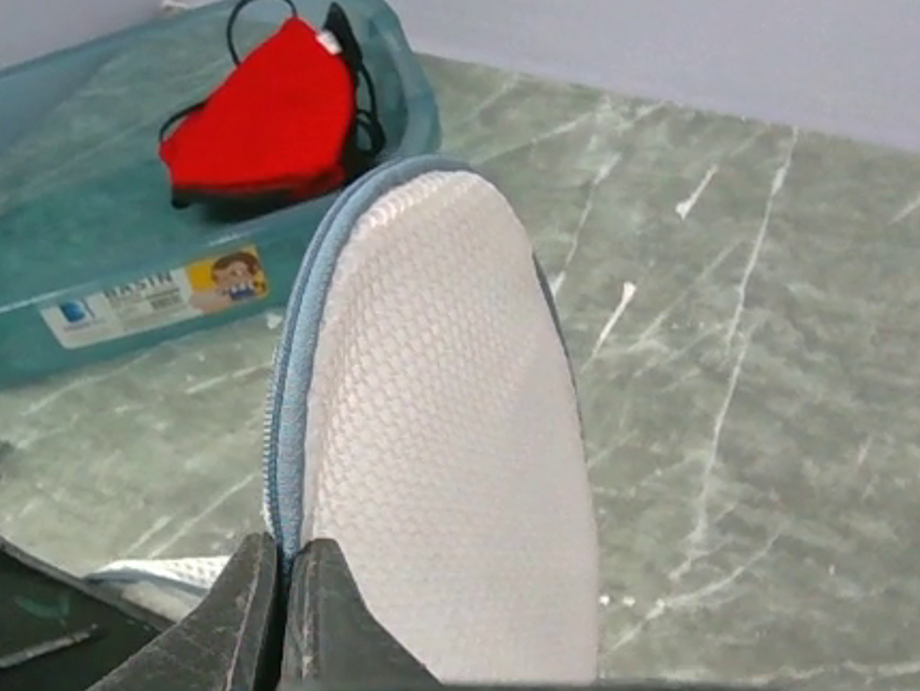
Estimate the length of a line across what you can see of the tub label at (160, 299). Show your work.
Actual size ≈ 12.4 cm
Opposite edges: (51, 331), (262, 271)
Size in pixels = sqrt((262 - 51)^2 + (331 - 271)^2) = 219 px
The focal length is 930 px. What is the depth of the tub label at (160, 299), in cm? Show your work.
Distance = focal length * actual size / size in pixels = 930 * 12.4 / 219 = 52.7 cm
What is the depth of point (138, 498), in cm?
50.6
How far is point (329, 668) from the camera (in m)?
0.09
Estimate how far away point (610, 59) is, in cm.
61.8
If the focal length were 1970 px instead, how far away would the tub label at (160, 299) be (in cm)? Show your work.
Distance = focal length * actual size / size in pixels = 1970 * 12.4 / 219 = 111.5 cm
